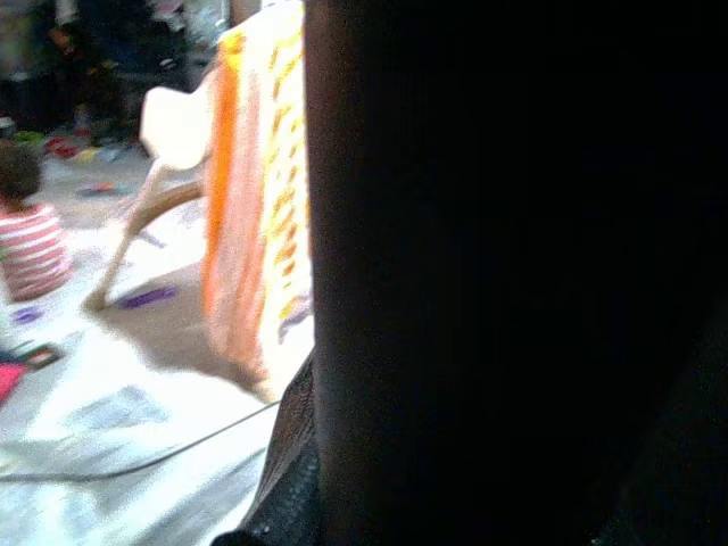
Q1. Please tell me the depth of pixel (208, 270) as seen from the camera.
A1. 113.5 cm.

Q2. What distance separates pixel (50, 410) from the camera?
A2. 105.2 cm.

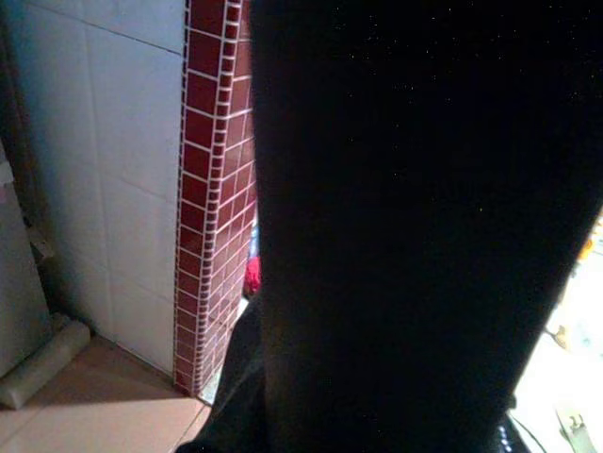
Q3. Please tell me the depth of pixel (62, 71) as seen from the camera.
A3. 61.9 cm.

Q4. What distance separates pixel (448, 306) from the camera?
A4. 6.1 cm.

